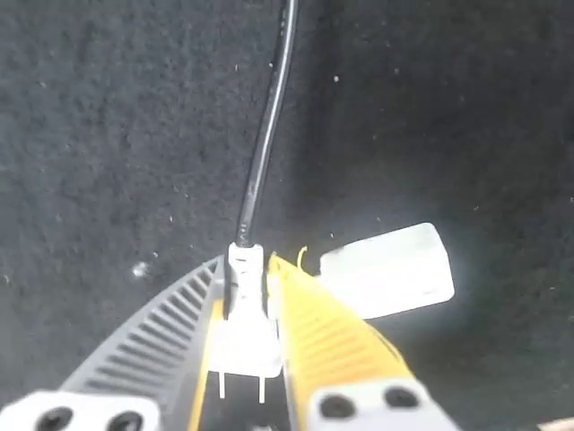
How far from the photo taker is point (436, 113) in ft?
0.488

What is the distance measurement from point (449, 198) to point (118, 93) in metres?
0.133

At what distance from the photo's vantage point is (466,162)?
0.520 feet

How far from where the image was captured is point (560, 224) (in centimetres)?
17.3

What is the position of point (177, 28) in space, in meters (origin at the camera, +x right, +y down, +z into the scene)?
(-0.032, -0.059, 0.134)

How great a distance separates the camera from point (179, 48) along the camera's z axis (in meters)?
0.137

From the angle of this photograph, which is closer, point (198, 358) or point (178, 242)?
point (198, 358)

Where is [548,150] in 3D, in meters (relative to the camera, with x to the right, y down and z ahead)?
(0.104, -0.022, 0.156)

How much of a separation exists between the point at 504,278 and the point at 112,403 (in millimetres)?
176

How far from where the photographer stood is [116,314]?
0.197 meters

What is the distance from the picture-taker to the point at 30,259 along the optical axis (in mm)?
181

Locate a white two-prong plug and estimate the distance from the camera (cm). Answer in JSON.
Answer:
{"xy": [247, 327], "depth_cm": 12.9}

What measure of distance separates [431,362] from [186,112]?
174mm

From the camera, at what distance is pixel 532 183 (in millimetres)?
163

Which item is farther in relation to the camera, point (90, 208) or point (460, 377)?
point (460, 377)

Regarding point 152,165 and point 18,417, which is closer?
point 18,417

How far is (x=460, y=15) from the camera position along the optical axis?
0.132 meters

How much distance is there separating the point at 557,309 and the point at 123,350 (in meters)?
0.201
